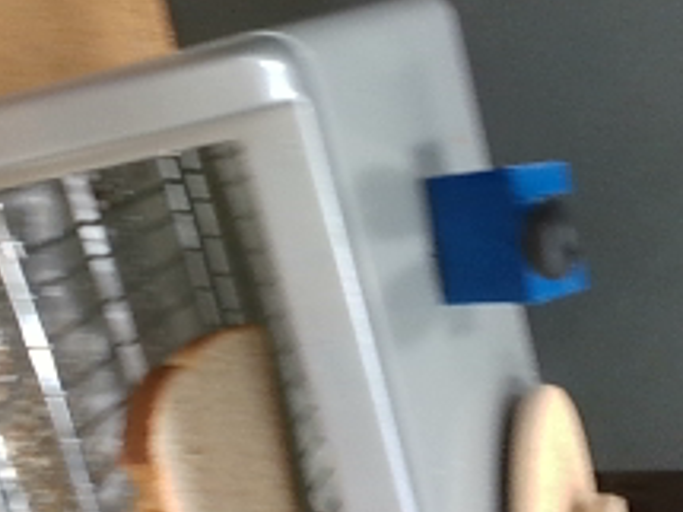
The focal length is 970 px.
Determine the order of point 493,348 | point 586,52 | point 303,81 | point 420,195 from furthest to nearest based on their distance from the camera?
1. point 586,52
2. point 493,348
3. point 420,195
4. point 303,81

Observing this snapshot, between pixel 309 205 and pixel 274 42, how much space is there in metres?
0.051

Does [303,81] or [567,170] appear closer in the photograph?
[303,81]

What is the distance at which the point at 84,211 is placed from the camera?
1.465 feet

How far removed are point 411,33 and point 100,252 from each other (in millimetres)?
179

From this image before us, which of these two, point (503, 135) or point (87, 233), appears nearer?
point (87, 233)

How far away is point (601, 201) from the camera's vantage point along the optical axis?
23.73 inches

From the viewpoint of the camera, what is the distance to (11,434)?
1.253 ft

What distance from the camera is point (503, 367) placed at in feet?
1.460

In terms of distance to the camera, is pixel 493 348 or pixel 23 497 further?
pixel 493 348

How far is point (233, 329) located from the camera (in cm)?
42.7

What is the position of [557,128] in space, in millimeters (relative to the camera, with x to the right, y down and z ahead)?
(133, -78, 600)

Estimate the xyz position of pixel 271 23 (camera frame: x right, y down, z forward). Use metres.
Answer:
(-0.047, -0.157, 0.651)

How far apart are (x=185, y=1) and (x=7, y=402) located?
1.215 ft

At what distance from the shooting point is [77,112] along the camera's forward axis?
0.298 m

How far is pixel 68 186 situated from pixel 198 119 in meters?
0.166

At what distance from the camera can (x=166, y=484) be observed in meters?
0.368

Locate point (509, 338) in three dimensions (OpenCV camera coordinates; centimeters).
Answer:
(7.9, 3.9, 46.3)

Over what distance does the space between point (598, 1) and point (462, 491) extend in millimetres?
328

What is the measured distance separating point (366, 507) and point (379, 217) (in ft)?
0.316

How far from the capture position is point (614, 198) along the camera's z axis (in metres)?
0.599

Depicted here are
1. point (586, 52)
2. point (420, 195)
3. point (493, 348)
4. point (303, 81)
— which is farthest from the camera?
point (586, 52)

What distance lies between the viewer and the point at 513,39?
596mm
